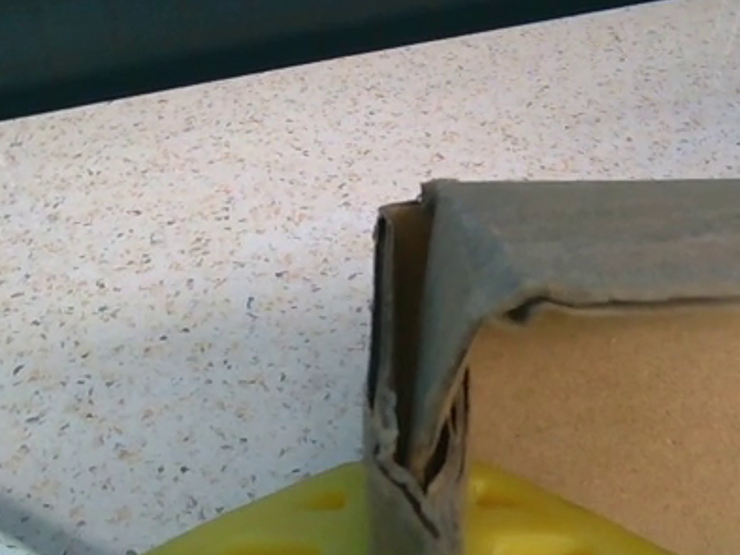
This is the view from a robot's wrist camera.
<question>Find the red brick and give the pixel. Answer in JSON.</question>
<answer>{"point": null}</answer>
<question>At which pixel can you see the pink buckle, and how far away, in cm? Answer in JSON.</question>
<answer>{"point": null, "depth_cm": null}</answer>
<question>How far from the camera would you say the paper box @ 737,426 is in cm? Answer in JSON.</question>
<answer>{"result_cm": 12.9}</answer>
